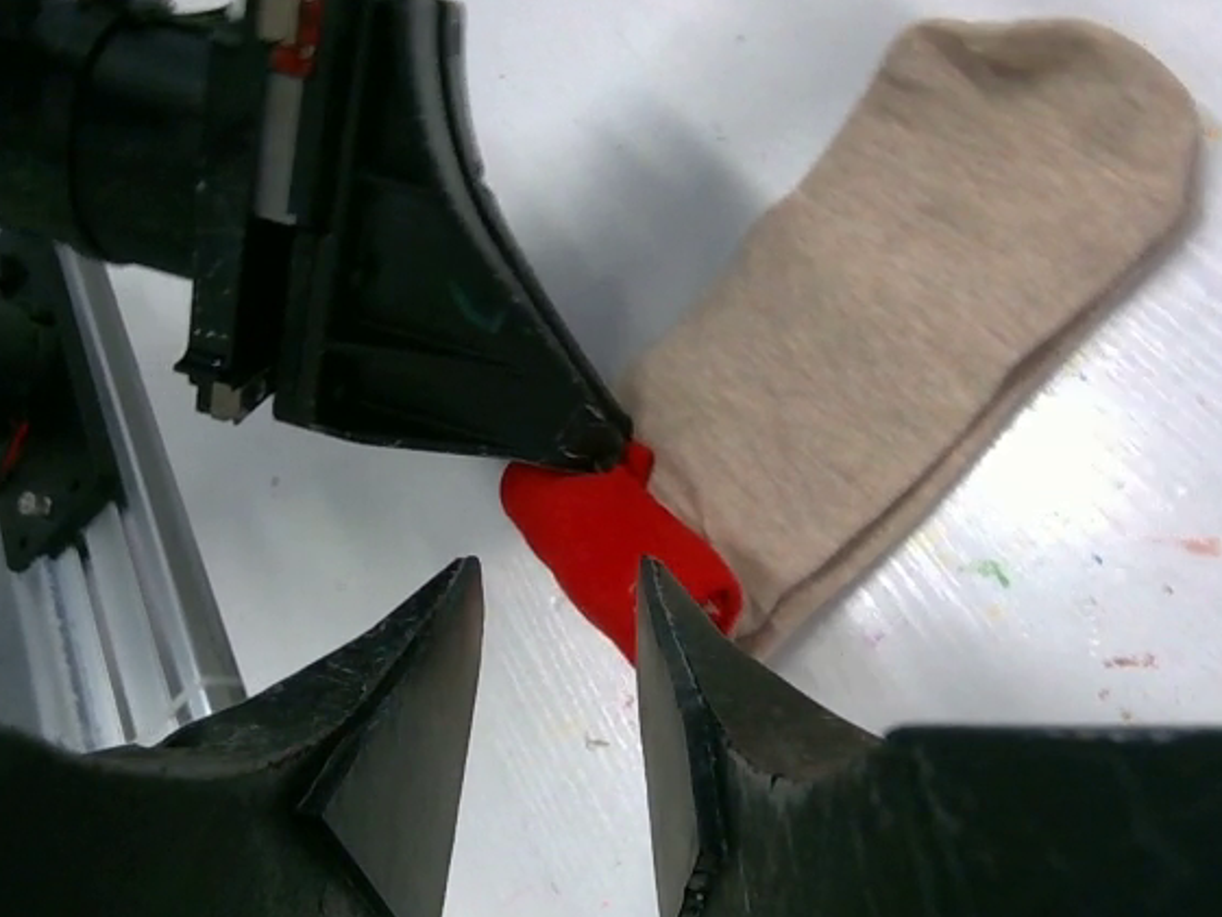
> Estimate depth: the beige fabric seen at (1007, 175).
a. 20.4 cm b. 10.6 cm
a. 20.4 cm
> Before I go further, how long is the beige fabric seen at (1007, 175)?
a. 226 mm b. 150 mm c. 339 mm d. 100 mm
b. 150 mm
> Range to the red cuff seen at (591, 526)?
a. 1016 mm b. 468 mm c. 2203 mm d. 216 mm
d. 216 mm
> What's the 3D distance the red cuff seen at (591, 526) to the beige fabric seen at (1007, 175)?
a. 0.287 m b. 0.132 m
b. 0.132 m
